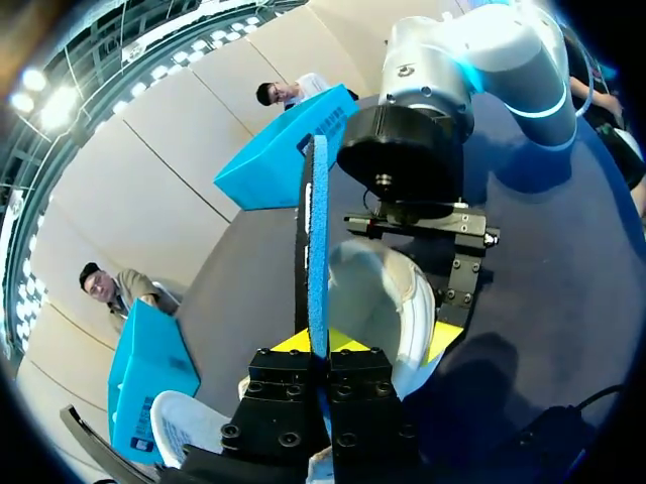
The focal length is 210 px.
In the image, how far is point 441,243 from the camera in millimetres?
214

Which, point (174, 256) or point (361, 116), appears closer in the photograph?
point (361, 116)

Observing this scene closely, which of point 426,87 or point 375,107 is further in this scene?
point 426,87

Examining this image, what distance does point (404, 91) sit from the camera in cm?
13.2

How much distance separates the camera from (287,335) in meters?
0.261

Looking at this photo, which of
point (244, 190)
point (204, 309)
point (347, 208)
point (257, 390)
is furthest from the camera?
point (244, 190)

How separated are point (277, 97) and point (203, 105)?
0.699m

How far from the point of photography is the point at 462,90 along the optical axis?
0.386 feet

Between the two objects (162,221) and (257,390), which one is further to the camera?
(162,221)

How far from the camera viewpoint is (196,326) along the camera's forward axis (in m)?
0.408

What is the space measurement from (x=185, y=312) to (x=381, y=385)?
0.593 meters

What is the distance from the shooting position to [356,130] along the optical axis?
10.2 centimetres

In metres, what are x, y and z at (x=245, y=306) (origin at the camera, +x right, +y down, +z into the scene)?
(-0.132, 0.103, 0.346)

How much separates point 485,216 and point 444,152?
1.94 inches

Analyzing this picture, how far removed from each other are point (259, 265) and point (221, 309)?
12.4 centimetres

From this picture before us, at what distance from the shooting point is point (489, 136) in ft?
0.814

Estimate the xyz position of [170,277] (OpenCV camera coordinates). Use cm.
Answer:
(-116.2, 23.9, 133.0)

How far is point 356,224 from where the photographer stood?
0.612ft

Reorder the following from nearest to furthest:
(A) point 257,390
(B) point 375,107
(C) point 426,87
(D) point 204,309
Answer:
(A) point 257,390 → (B) point 375,107 → (C) point 426,87 → (D) point 204,309

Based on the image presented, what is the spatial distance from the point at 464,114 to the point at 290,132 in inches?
13.20

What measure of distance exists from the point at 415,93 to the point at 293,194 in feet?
1.038

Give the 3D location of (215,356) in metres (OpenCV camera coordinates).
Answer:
(-0.189, 0.196, 0.311)

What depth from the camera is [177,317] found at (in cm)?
50.0
